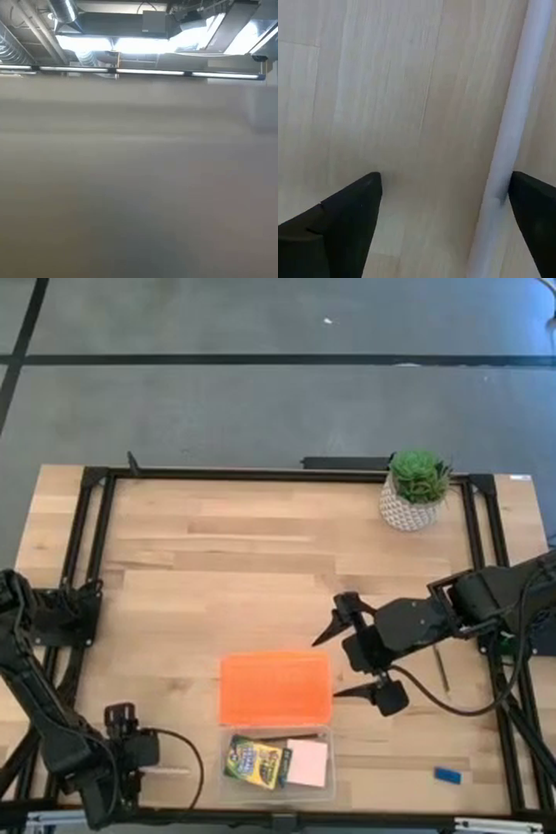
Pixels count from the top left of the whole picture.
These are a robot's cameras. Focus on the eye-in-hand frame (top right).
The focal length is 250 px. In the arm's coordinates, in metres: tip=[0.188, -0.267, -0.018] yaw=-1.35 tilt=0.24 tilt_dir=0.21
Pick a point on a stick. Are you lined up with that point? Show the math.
Stick: pixel (509, 147)
Spot straight below the gripper: (441, 184)
Gap right in the picture: about 0.027 m
Gap up in the picture: about 0.017 m
Picture right, in the arm's axes = (cos(yaw), sin(yaw)) = (cos(-1.35), sin(-1.35)) = (0.219, -0.976)
Picture up, in the arm's axes = (-sin(yaw), cos(yaw)) = (0.976, 0.219)
Move = gap right * picture right + gap up * picture up = 0.027 * (0.219, -0.976) + 0.017 * (0.976, 0.219) = (0.023, -0.023) m
New position = tip + move = (0.188, -0.267) + (0.023, -0.023) = (0.211, -0.290) m
Length of the move = sqrt(0.023^2 + (-0.023)^2) = 0.033 m
Lined up (within 0.02 m)? 0.033 >= 0.02, so no
